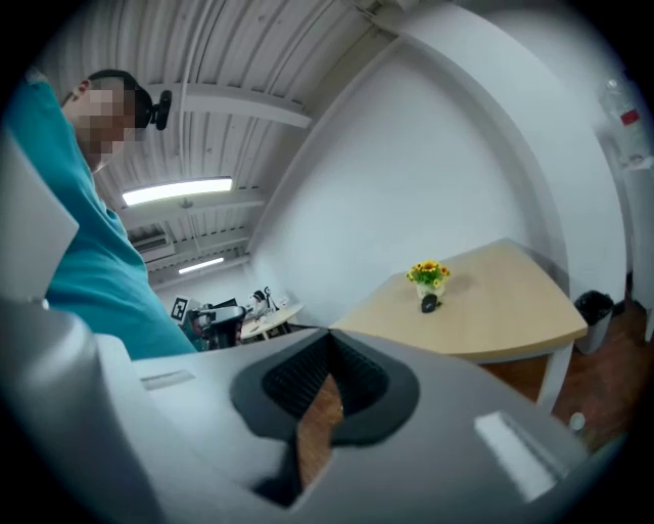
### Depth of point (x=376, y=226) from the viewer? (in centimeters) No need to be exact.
141

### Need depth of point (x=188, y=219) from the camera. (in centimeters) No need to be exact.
242

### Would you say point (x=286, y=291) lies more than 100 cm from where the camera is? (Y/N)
Y

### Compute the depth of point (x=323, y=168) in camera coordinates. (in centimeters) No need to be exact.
167

